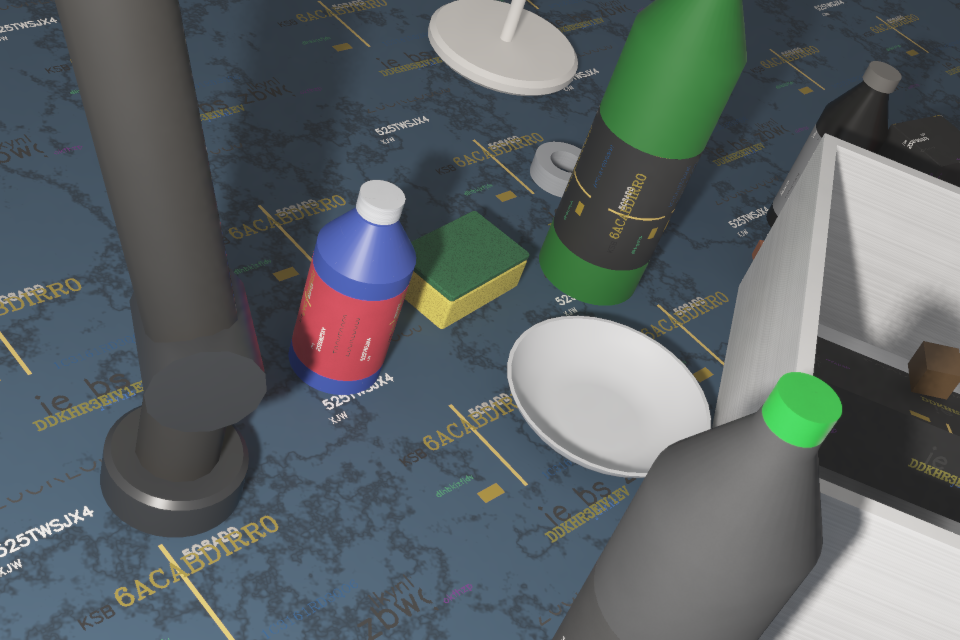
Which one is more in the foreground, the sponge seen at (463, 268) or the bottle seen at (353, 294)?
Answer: bottle
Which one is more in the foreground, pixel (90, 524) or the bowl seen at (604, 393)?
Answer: pixel (90, 524)
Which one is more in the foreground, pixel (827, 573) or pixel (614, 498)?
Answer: pixel (827, 573)
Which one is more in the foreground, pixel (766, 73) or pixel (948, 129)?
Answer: pixel (948, 129)
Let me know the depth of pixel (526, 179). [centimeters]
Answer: 115.7
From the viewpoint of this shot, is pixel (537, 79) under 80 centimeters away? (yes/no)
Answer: no
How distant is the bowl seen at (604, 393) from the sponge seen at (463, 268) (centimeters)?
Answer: 14.5
